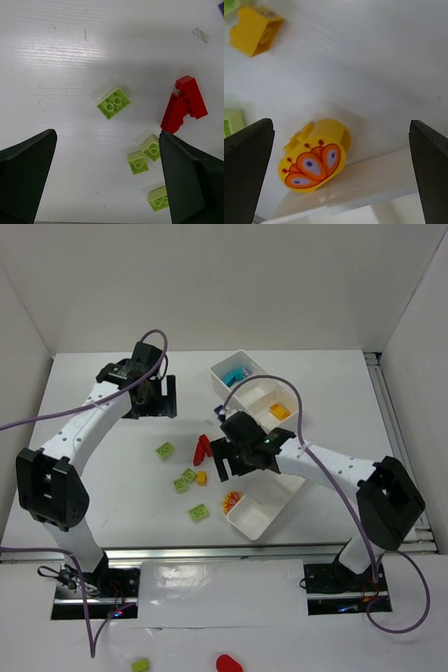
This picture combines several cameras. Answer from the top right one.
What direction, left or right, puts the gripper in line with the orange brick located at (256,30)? left
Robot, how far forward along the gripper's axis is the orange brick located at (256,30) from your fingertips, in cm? 7.4
